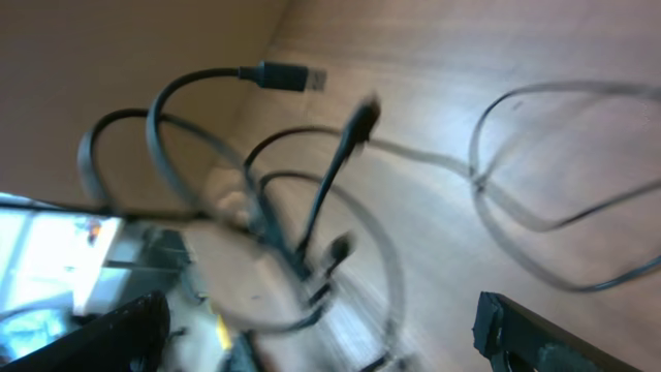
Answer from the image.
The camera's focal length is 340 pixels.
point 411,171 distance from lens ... 40.8 cm
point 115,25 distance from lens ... 61.5 cm
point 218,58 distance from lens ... 73.1 cm
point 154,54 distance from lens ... 66.5 cm
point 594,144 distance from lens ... 28.2 cm
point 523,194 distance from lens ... 31.3 cm
